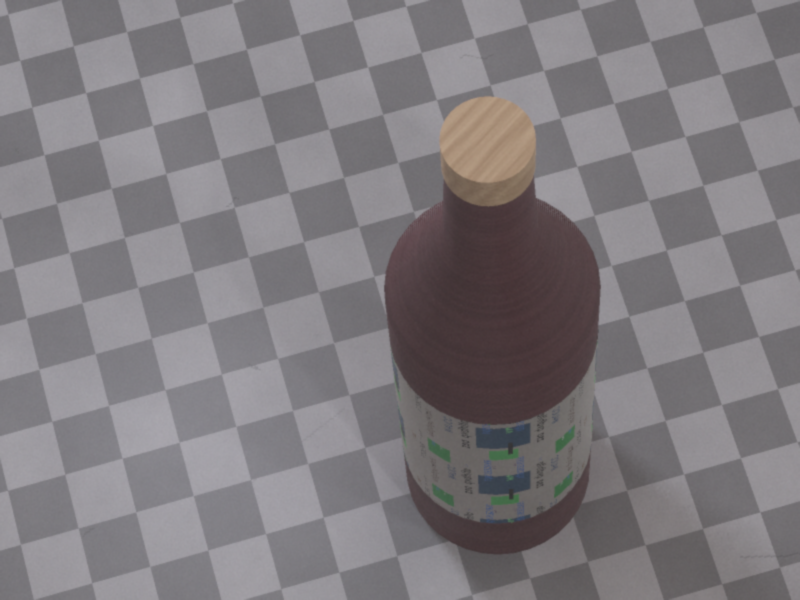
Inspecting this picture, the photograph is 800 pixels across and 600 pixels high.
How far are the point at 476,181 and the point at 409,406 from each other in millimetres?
177

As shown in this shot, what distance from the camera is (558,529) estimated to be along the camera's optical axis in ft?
3.59

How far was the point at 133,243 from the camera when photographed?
1159mm

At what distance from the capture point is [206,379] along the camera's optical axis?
1.13 meters

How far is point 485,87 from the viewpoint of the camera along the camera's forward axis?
1181mm

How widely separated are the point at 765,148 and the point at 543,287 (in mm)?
290

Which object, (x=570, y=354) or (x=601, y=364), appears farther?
(x=601, y=364)

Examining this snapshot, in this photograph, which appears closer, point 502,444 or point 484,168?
point 484,168

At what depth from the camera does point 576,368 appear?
94.5 cm

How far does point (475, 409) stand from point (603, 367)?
190 mm

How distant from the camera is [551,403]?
0.95 meters

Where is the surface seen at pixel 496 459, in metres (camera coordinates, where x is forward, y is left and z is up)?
(0.991, -0.036, -0.059)

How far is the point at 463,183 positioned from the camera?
0.83m

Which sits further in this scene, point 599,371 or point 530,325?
point 599,371

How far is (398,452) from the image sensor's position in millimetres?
1115

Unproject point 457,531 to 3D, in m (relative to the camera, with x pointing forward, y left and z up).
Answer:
(1.081, -0.023, -0.093)

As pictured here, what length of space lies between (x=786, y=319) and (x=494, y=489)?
179mm
